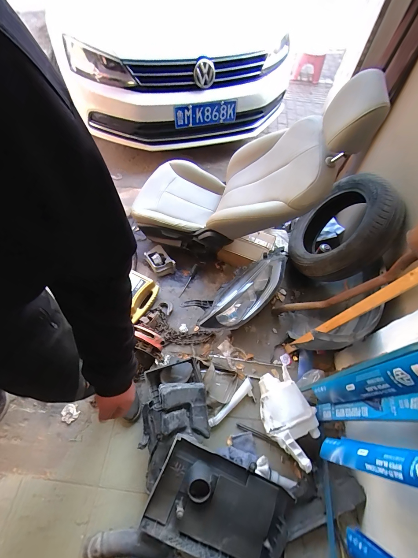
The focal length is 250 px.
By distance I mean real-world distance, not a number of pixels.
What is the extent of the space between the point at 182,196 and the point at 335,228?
100.2 centimetres

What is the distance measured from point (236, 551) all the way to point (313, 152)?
4.788 feet

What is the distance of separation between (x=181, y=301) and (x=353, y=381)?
93.0 cm

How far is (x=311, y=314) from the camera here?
1.287 meters

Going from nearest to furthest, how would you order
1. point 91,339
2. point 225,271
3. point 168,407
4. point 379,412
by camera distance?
point 91,339, point 379,412, point 168,407, point 225,271

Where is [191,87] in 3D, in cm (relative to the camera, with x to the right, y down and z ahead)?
(-10.4, -114.9, 150.4)

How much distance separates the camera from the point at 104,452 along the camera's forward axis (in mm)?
1050

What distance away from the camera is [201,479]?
2.895ft

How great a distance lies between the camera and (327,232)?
163.1 centimetres

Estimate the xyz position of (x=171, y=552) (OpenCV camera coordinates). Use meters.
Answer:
(-0.124, 0.900, 0.827)

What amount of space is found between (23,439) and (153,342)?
0.670m

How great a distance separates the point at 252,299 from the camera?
4.272 feet

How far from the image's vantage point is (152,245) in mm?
1556

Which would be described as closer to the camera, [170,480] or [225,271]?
[170,480]

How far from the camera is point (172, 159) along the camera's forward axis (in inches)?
60.19

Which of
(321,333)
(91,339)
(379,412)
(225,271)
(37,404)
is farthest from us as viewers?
(225,271)

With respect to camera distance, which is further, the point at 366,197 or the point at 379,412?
the point at 366,197

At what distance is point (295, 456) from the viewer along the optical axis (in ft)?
2.985

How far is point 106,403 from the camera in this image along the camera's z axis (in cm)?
48.9

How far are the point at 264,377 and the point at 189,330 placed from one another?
1.423 ft

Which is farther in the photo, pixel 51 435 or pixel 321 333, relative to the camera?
pixel 51 435

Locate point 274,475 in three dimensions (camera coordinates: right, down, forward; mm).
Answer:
(258, 776, 990)

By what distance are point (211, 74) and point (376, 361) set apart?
165.0 cm
